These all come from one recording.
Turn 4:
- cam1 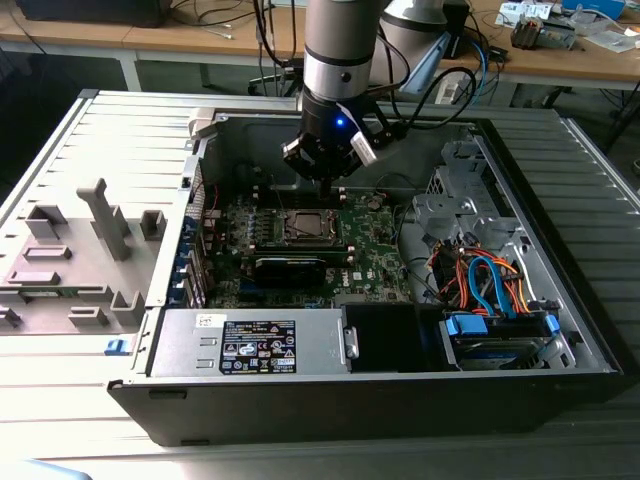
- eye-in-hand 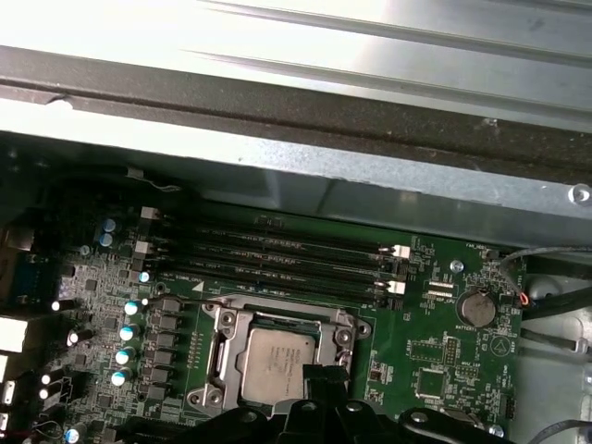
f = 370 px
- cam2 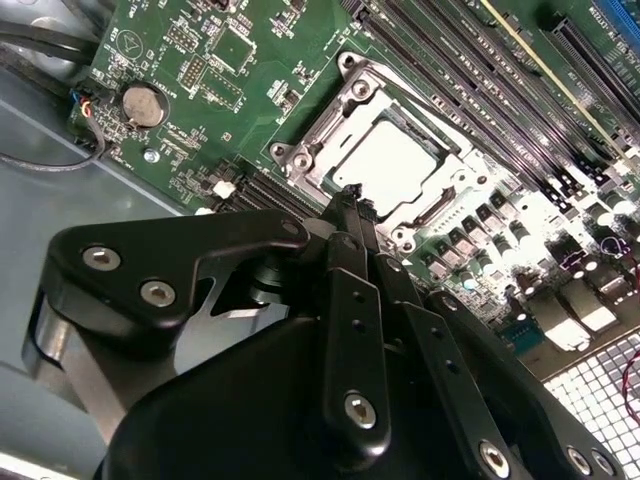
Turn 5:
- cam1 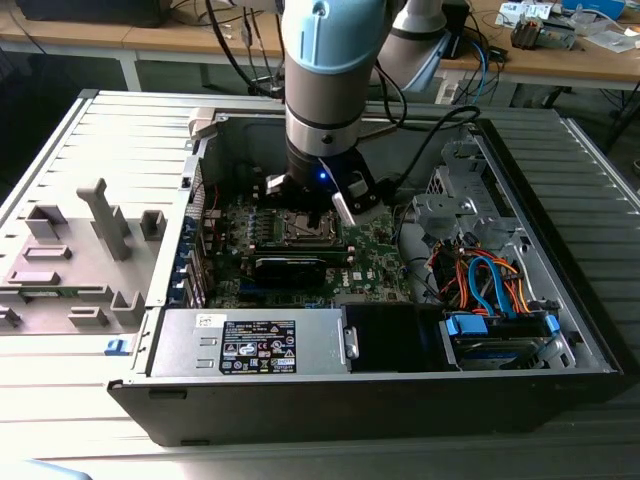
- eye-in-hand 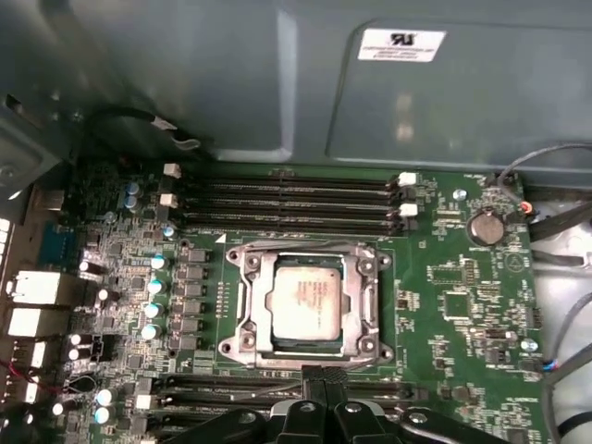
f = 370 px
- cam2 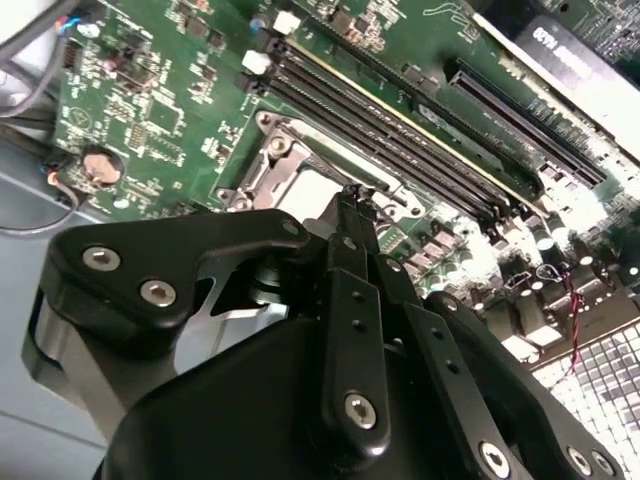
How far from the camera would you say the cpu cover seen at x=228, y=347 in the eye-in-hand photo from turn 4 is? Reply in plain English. It's roughly 214 mm from the lens.
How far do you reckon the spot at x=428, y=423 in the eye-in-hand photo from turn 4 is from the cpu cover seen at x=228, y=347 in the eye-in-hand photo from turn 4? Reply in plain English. I get 137 mm.
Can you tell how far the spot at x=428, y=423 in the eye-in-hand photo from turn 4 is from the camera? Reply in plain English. Around 101 mm.
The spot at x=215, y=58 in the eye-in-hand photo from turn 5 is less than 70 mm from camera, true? No
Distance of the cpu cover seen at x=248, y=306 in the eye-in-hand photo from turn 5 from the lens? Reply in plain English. Somewhere near 218 mm.
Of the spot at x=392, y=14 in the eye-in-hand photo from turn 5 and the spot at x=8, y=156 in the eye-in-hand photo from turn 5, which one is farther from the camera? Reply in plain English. Farther: the spot at x=8, y=156 in the eye-in-hand photo from turn 5
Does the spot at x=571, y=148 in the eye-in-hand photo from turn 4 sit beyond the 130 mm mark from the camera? No
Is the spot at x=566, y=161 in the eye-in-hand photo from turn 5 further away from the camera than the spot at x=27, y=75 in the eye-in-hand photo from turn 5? Yes
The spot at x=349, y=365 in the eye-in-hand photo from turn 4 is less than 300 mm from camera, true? Yes
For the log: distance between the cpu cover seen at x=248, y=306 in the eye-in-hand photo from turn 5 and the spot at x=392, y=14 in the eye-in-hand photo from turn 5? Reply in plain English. Straight line: 164 mm.
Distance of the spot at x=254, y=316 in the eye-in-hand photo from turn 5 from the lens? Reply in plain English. I'd estimate 215 mm.
